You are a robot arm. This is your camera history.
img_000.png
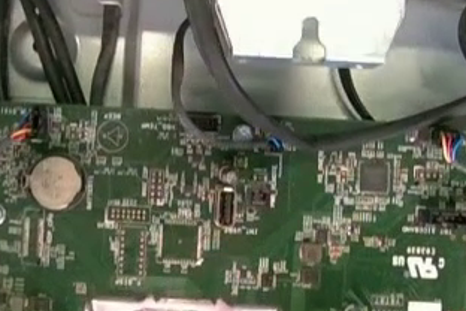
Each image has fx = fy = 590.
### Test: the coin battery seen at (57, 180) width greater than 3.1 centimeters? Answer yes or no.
No

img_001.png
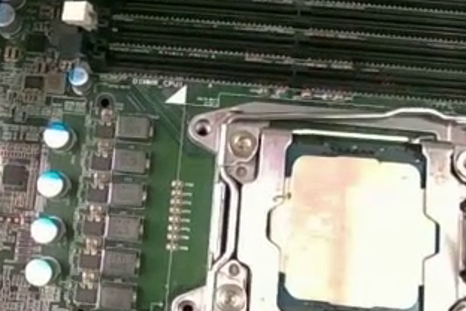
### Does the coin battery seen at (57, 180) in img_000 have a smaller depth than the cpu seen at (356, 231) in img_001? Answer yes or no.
No

